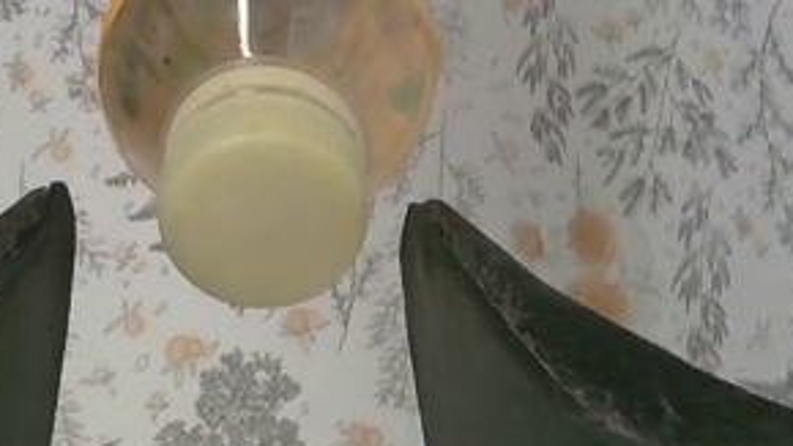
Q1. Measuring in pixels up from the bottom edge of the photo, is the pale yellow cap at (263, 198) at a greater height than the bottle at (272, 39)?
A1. no

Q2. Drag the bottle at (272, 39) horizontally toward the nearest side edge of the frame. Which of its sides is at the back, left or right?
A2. right

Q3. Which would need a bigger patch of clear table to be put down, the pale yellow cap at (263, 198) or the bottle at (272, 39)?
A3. the bottle

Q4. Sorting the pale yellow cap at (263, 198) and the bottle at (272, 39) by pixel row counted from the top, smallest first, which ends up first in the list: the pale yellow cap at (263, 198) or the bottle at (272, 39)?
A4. the bottle

